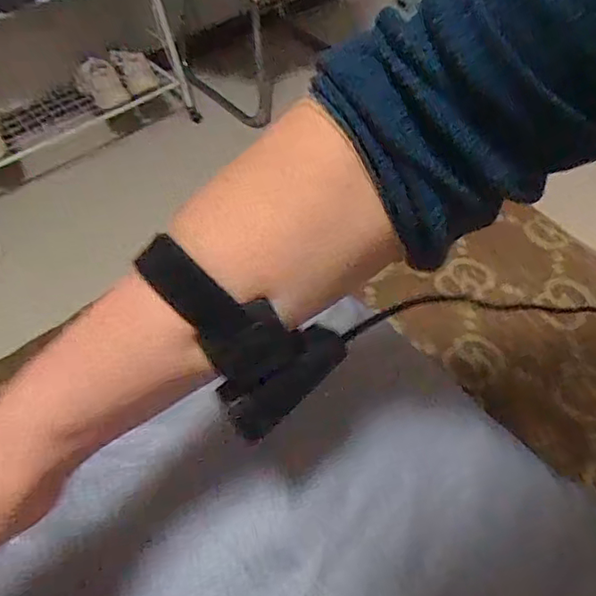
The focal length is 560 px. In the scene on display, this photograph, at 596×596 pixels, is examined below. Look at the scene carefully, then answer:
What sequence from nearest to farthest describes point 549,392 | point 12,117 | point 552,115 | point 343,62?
point 552,115, point 343,62, point 549,392, point 12,117

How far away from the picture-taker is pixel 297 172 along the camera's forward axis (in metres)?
0.234

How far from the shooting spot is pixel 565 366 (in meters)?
0.611

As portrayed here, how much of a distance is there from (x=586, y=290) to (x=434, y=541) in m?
0.387

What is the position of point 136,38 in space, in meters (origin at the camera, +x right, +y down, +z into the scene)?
(-0.459, -0.743, 1.632)

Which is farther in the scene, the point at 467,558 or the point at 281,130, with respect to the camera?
the point at 467,558

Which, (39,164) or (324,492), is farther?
(39,164)

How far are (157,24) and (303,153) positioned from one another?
64.21 inches

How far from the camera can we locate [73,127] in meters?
1.618

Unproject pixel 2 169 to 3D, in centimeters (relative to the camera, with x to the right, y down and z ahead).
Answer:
(-77.8, -34.3, 154.2)

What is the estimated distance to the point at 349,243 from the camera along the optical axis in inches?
9.58

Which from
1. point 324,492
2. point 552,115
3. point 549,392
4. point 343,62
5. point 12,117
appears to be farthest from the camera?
point 12,117

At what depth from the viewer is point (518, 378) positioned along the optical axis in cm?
60.6

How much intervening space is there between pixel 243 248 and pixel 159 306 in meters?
0.042

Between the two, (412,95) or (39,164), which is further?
(39,164)

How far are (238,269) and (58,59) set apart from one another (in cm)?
163.8

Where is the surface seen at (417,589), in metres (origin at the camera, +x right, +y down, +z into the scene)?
(0.085, 0.204, 0.398)

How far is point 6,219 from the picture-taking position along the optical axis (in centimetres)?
168.7

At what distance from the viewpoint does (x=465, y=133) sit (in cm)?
20.9

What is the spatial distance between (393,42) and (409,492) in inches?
12.89

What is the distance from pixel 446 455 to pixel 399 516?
0.224ft

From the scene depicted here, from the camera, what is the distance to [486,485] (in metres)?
0.454

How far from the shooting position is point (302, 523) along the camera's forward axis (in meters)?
0.404
